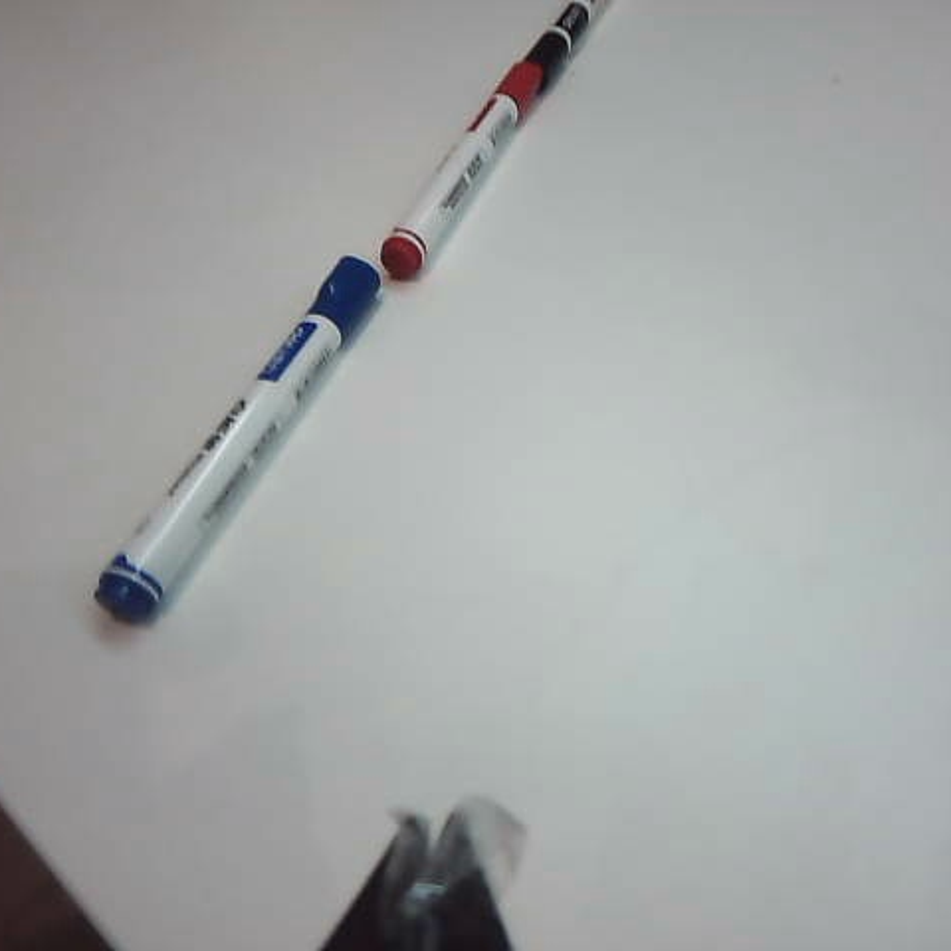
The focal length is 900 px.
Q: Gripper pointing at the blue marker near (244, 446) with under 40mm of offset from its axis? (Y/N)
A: N.
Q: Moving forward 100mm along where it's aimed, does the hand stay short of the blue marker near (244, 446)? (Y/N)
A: Y.
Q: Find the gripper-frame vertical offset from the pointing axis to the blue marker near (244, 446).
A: Down by 48mm.
